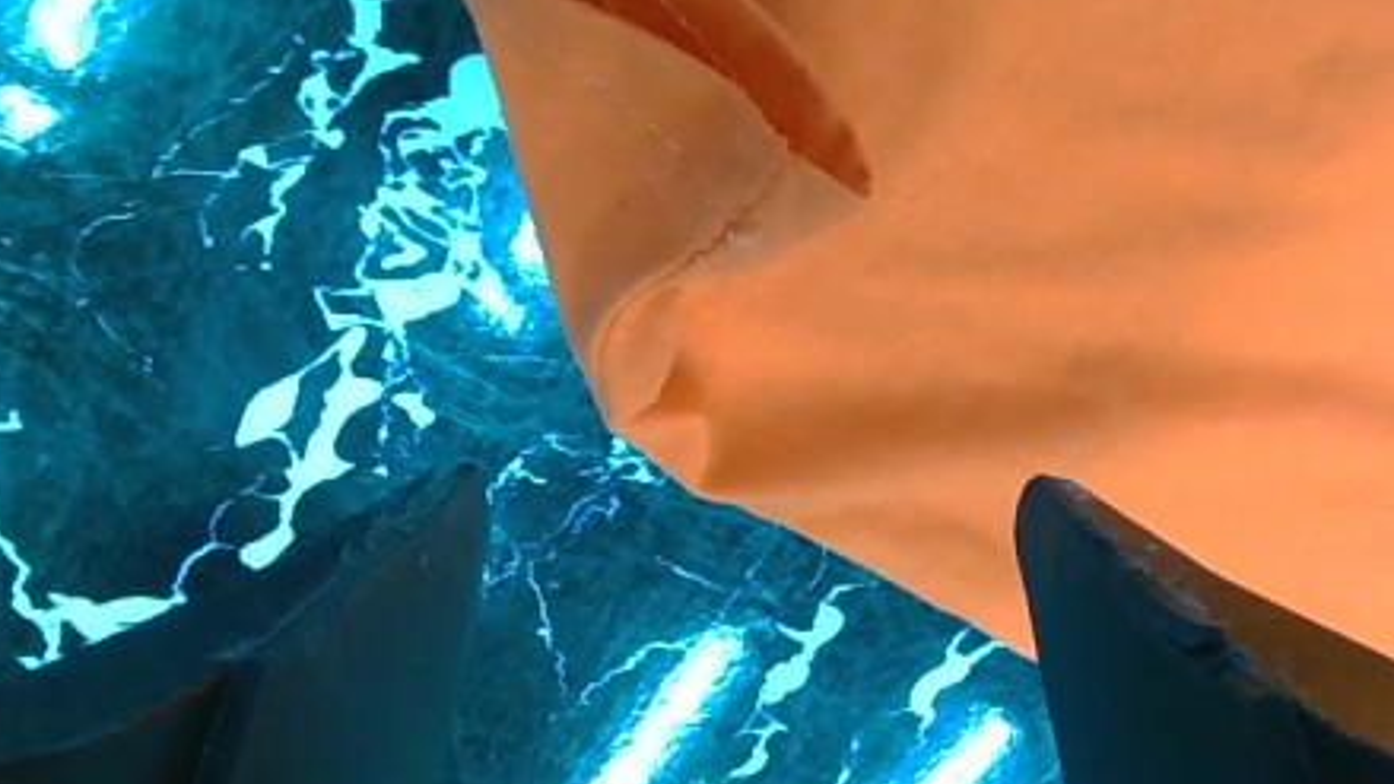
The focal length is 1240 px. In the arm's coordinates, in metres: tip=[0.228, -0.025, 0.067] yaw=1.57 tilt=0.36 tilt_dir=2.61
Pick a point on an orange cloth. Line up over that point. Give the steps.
Orange cloth: pixel (1154, 33)
Going straight down, the gripper lands at: (691, 283)
Offset right in the picture ≈ 0.072 m
Offset up in the picture ≈ 0.036 m
Picture right, in the arm's axes = (cos(yaw), sin(yaw)) = (cos(1.57), sin(1.57)) = (0.001, 1.000)
Picture up, in the arm's axes = (-sin(yaw), cos(yaw)) = (-1.000, 0.001)
Move = offset right · picture right + offset up · picture up = 0.072 · (0.001, 1.000) + 0.036 · (-1.000, 0.001) = (-0.036, 0.072) m
Target = tip + move = (0.228, -0.025) + (-0.036, 0.072) = (0.192, 0.047) m
Length of the move = √((-0.036)² + 0.072²) = 0.080 m
Already lined up (within 0.02 m)? 0.080 ≥ 0.02, so no
